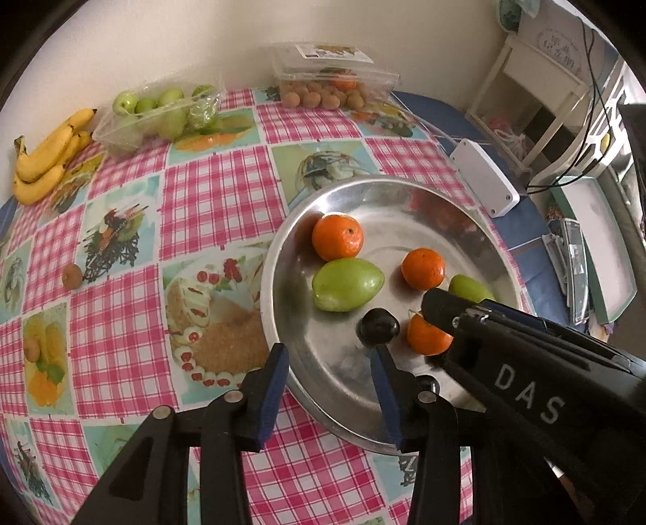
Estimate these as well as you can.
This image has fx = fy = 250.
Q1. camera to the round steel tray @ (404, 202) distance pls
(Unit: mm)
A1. approx. 224 millimetres

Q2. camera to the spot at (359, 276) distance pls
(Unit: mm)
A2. approx. 166 millimetres

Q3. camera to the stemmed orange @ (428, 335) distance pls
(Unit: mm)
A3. approx. 161 millimetres

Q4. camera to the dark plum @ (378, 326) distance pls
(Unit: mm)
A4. approx. 168 millimetres

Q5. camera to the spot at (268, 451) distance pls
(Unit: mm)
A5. approx. 141 millimetres

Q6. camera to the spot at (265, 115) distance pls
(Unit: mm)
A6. approx. 279 millimetres

